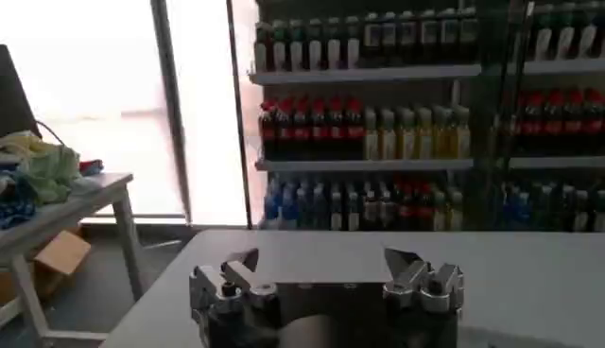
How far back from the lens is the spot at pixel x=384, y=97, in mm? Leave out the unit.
1548
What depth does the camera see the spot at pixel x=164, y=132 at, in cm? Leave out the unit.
204.3
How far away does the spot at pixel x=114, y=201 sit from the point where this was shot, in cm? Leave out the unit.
98.9
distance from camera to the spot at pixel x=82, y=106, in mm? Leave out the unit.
2054
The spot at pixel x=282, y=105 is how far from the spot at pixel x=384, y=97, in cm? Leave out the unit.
53.7
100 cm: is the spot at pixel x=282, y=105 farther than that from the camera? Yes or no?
yes
